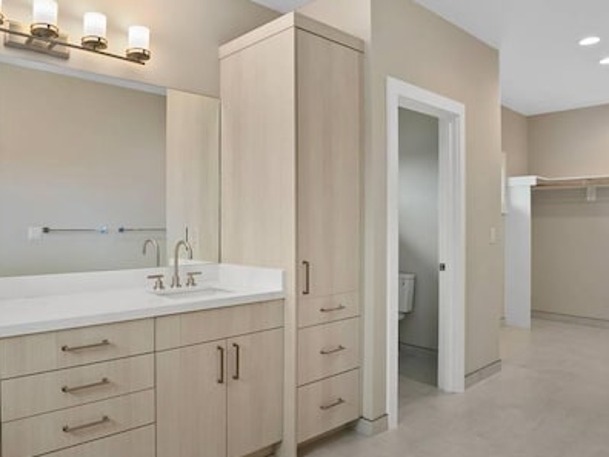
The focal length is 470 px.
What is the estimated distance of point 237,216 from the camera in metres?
2.70

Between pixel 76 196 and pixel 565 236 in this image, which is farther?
pixel 565 236

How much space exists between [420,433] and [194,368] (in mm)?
1543

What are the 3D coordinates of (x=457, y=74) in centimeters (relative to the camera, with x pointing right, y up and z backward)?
(109, 112, -365)

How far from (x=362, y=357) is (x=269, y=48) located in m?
1.83

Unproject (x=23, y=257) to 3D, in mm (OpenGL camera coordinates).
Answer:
(-1314, -136, -2046)

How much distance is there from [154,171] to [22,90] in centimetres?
76

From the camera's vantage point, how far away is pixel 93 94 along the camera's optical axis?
231cm

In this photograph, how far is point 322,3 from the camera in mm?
3110

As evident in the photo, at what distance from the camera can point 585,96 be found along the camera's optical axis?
5.78 m

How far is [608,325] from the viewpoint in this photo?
6.03 meters

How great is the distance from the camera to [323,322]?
8.49 ft

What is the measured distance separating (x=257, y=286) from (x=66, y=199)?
1085 mm

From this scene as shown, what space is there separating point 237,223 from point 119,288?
75cm

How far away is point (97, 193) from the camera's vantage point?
233cm

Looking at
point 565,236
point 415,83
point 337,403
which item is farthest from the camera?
point 565,236

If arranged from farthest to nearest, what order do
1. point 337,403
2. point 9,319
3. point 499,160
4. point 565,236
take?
point 565,236, point 499,160, point 337,403, point 9,319

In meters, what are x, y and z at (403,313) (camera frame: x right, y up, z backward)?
(0.91, -0.80, -4.59)

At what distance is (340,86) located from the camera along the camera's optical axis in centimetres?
269

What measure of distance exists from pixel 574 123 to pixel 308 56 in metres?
5.08

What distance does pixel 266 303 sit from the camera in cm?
238

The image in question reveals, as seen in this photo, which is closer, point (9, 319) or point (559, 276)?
point (9, 319)

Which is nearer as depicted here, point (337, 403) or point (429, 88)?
point (337, 403)
